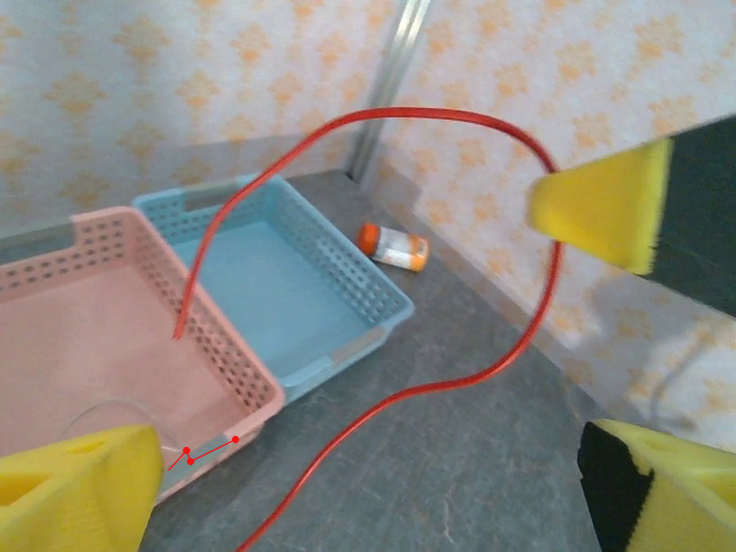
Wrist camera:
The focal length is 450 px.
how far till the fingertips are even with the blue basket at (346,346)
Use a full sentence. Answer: Counting only the direction the gripper points, the blue basket at (346,346) is ahead of the jaw tips by 12.5 inches.
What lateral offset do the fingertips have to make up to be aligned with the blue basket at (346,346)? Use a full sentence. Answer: Seen from the wrist camera, the blue basket at (346,346) is offset from the fingertips by 0.9 inches to the left.
